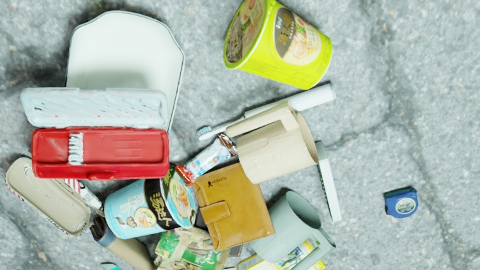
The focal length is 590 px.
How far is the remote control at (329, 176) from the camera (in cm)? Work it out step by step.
Opposite edges: (318, 141), (337, 221)
Physical size across the line of sight ≈ 13.7 cm
Size in the image = √((337 − 318)² + (221 − 141)²) = 82 px
Depth = focal length × physical size / size in the image = 590 × 13.7 / 82 = 98.6 cm
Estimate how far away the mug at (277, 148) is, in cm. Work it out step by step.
Opposite edges: (238, 159), (309, 129)
Physical size across the line of sight ≈ 11.6 cm
Size in the image = √((309 − 238)² + (159 − 129)²) = 77 px
Depth = focal length × physical size / size in the image = 590 × 11.6 / 77 = 88.9 cm
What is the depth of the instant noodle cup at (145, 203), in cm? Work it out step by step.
Opposite edges: (107, 224), (194, 193)
Physical size across the line of sight ≈ 15.0 cm
Size in the image = √((194 − 107)² + (224 − 193)²) = 92 px
Depth = focal length × physical size / size in the image = 590 × 15.0 / 92 = 96.2 cm
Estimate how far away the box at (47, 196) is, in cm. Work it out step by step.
Opposite edges: (11, 164), (90, 226)
Physical size across the line of sight ≈ 16.0 cm
Size in the image = √((90 − 11)² + (226 − 164)²) = 100 px
Depth = focal length × physical size / size in the image = 590 × 16.0 / 100 = 94.4 cm
